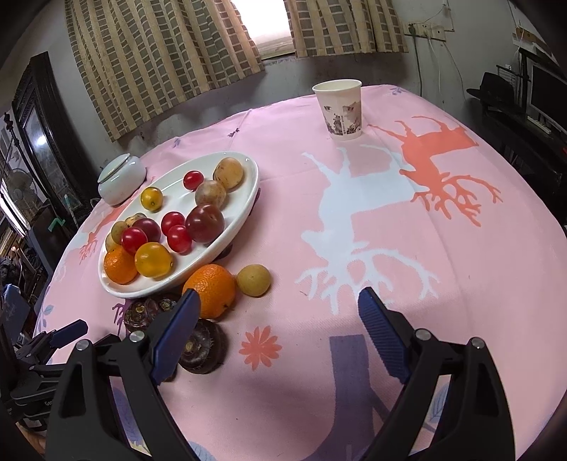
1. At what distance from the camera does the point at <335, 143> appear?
Maybe 29.5 cm.
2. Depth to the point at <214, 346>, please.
Roughly 13.5 cm from the viewpoint.
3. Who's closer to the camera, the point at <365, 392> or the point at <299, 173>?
That's the point at <365, 392>.
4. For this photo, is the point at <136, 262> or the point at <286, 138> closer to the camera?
The point at <136, 262>, it seems.
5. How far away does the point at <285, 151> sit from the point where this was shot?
Roughly 31.7 cm.
